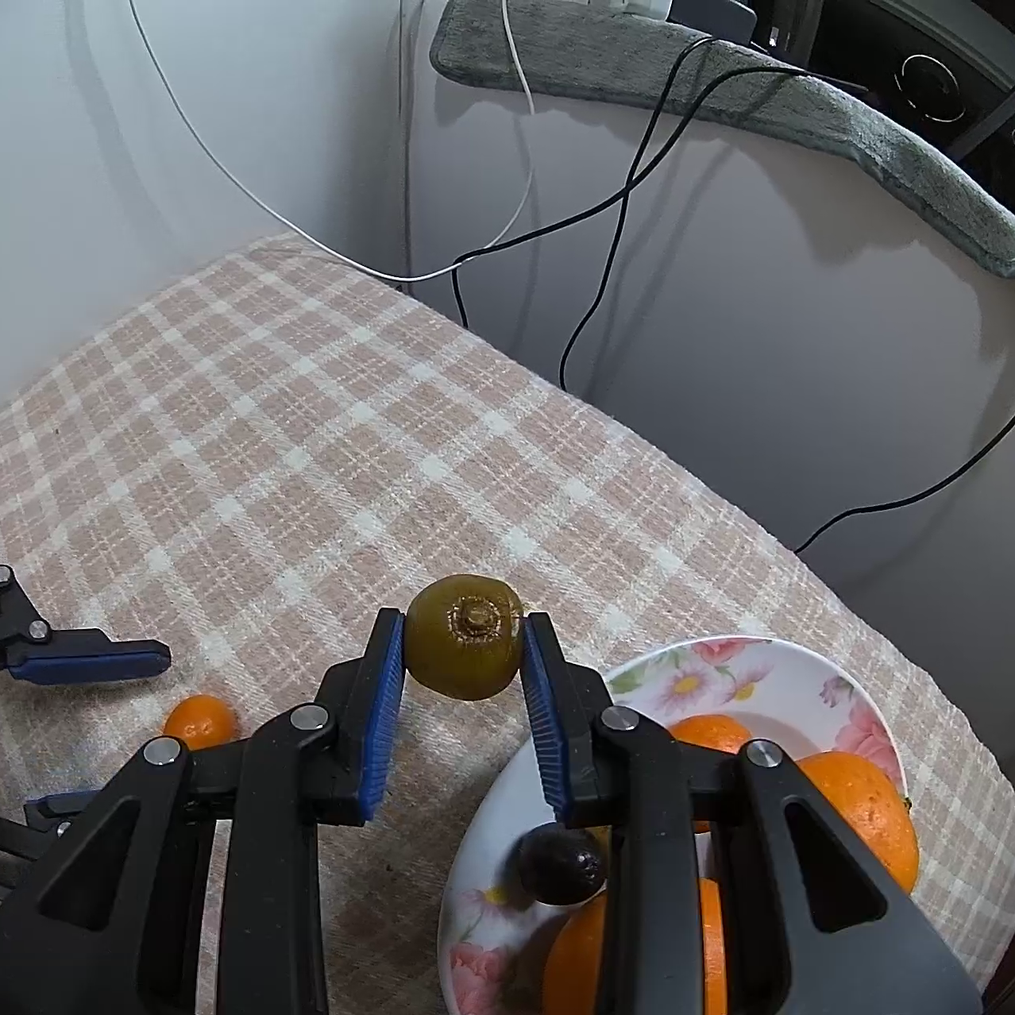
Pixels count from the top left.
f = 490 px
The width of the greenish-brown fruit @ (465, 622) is 27 mm.
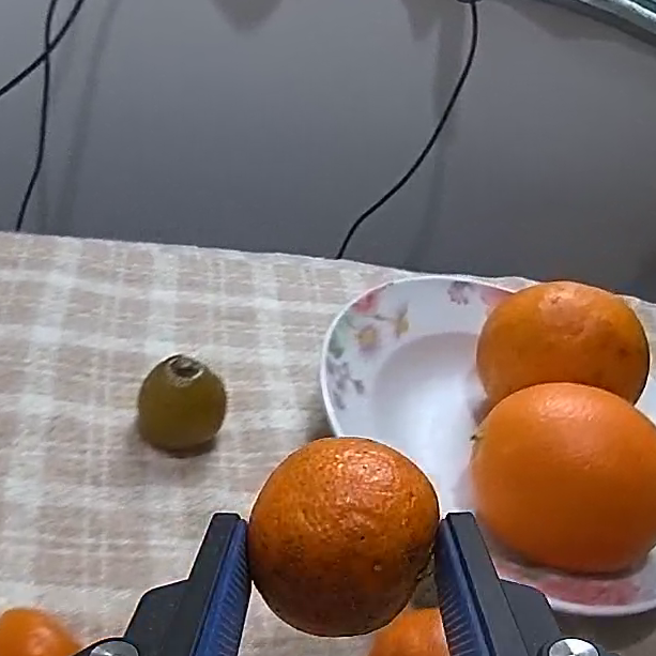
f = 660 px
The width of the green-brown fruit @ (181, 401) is 31 mm.
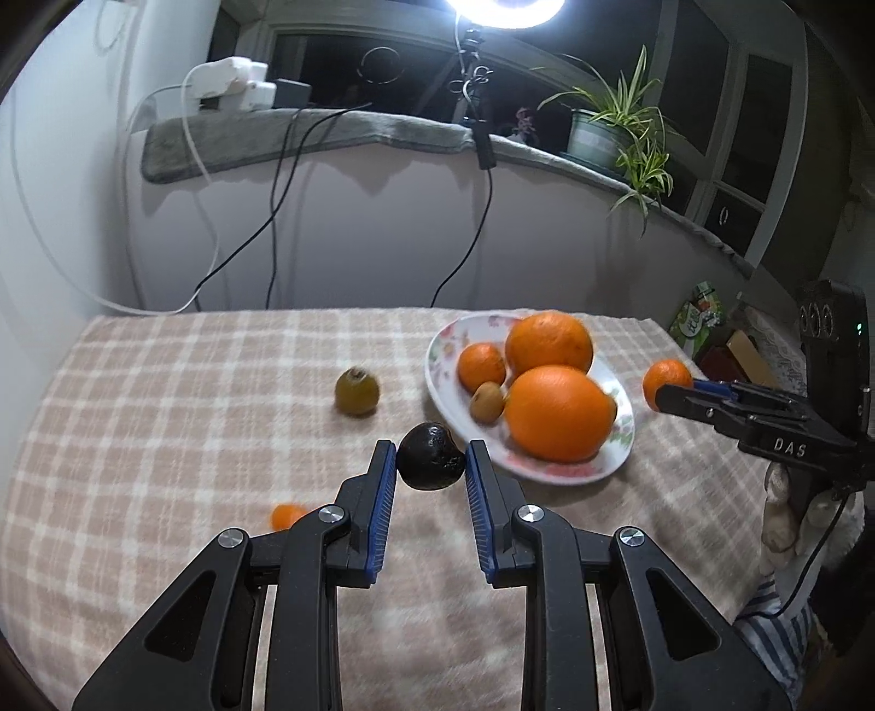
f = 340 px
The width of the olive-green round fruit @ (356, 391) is 30 mm.
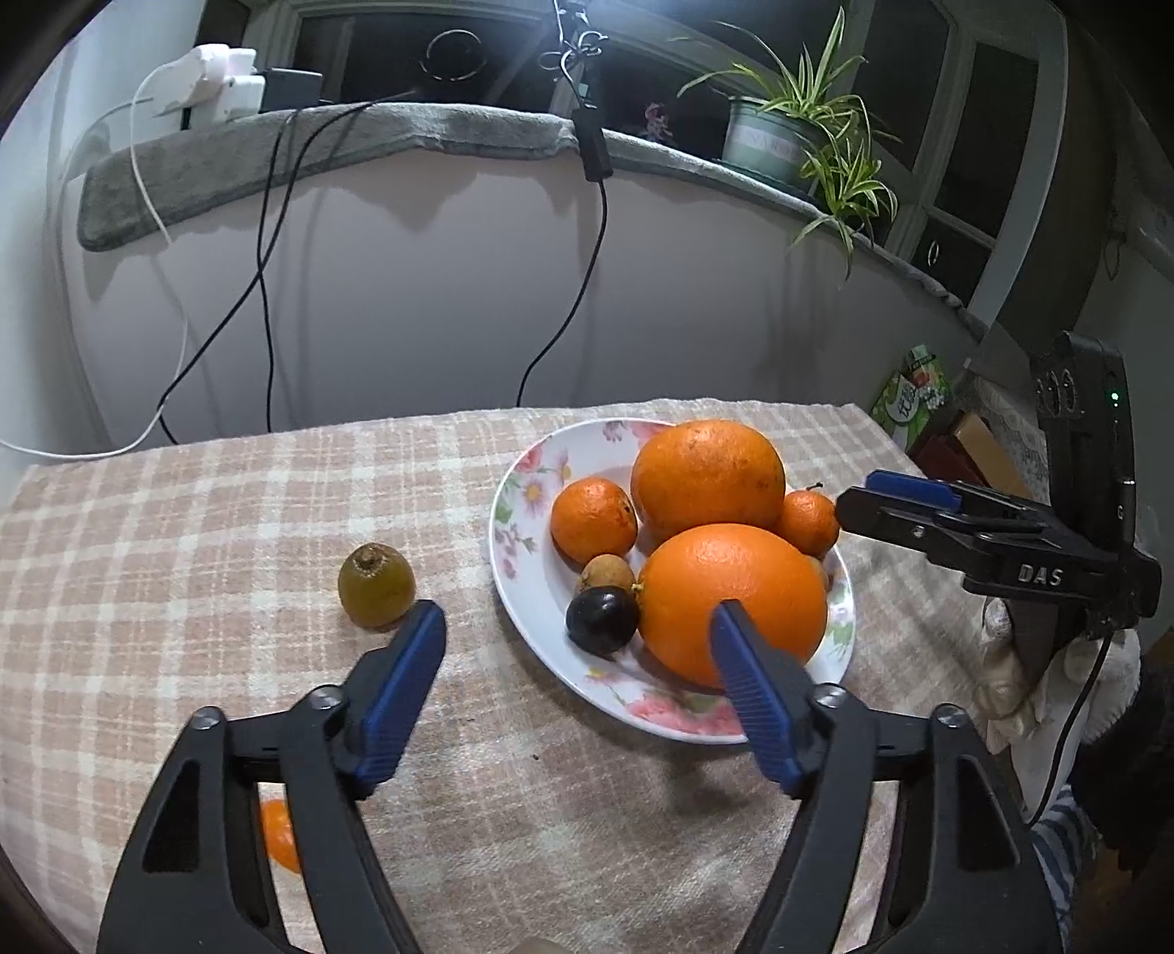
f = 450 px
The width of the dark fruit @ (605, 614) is 26 mm.
